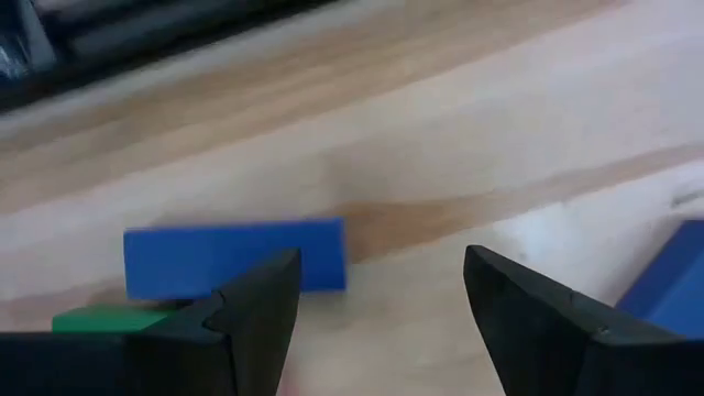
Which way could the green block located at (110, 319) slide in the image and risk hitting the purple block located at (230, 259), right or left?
right
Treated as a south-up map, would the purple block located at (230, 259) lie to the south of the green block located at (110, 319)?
yes
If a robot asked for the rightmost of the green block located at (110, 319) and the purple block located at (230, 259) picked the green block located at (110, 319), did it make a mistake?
yes
